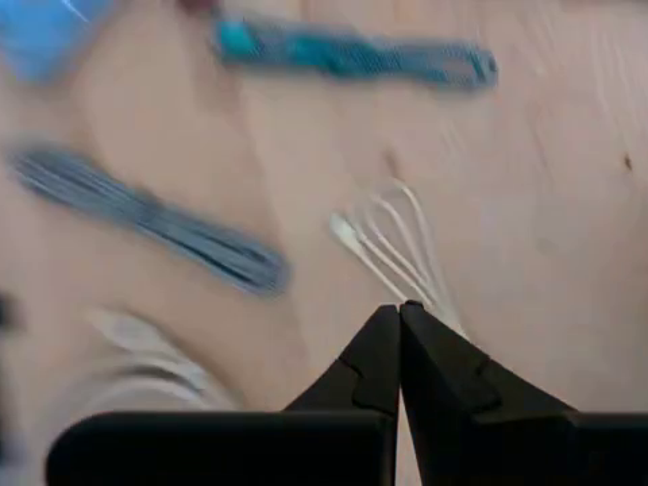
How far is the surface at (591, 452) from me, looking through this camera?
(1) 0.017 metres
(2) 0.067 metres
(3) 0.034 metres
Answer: (3)
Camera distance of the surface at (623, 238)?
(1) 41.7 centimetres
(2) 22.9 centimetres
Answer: (2)
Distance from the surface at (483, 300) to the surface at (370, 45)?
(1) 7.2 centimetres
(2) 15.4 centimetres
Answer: (2)
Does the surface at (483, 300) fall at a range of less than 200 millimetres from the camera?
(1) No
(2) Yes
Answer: (1)
